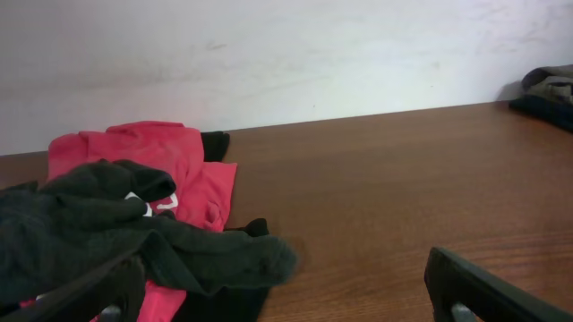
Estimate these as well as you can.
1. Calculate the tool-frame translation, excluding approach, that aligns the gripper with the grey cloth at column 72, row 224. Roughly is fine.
0.17 meters to the left, 0.08 meters down
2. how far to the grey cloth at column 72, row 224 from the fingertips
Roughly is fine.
approximately 0.22 meters
